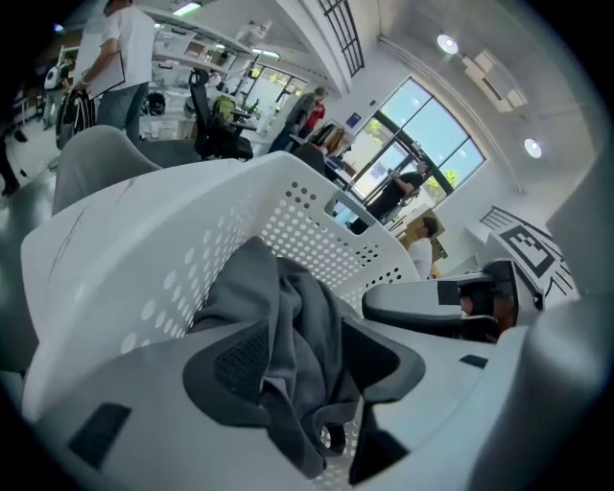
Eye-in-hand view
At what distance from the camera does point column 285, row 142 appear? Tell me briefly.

About 2380 millimeters.

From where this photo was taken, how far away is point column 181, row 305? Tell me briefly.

Somewhere near 79 millimeters.

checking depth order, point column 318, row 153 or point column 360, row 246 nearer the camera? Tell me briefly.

point column 360, row 246

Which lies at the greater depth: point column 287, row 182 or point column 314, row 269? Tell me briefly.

The more distant is point column 314, row 269.

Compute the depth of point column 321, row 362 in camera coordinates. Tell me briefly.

Maybe 155 millimeters.

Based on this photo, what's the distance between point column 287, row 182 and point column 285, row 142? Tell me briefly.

Estimated: 2927 millimeters.

